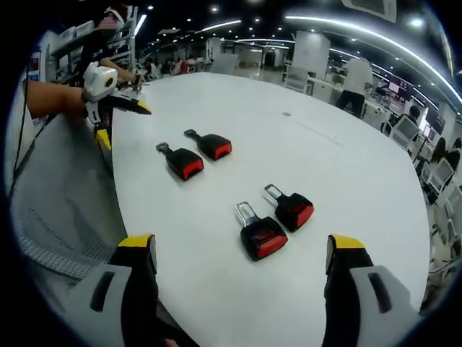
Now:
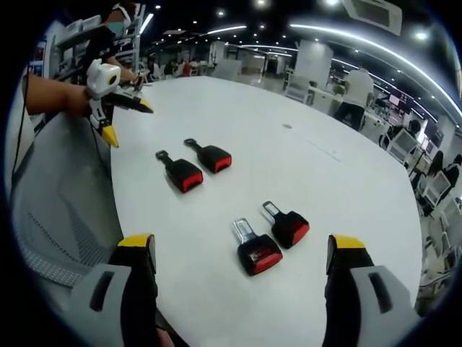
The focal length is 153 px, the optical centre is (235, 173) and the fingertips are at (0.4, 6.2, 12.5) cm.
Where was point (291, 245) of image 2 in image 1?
[296, 228]
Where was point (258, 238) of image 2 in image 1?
[261, 221]
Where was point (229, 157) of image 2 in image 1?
[229, 143]
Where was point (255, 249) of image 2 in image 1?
[258, 232]
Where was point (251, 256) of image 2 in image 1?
[255, 239]
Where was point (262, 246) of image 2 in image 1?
[265, 229]
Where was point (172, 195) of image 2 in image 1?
[173, 184]
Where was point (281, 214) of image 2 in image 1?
[284, 196]
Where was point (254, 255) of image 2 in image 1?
[258, 238]
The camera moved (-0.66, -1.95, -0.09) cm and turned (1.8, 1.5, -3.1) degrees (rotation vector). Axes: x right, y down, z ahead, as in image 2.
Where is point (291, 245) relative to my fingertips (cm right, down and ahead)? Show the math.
Same point in image 1: (296, 228)
Lens distortion: too large to triangulate
Depth: about 21.8 cm
Right of the camera: about 9.3 cm
Down from the camera: about 11.8 cm
Offset = (right, down, depth) - fingertips = (9.3, 11.8, 21.8) - (0.4, 6.2, 12.5) = (8.9, 5.6, 9.3) cm
Between the fingers? no
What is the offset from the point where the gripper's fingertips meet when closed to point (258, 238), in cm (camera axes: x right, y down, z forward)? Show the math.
Same point in image 1: (261, 221)
Lens distortion: too large to triangulate
Depth: about 20.8 cm
Right of the camera: about 3.5 cm
Down from the camera: about 9.6 cm
Offset = (right, down, depth) - fingertips = (3.5, 9.6, 20.8) - (0.4, 6.2, 12.5) = (3.1, 3.4, 8.3) cm
Between the fingers? no
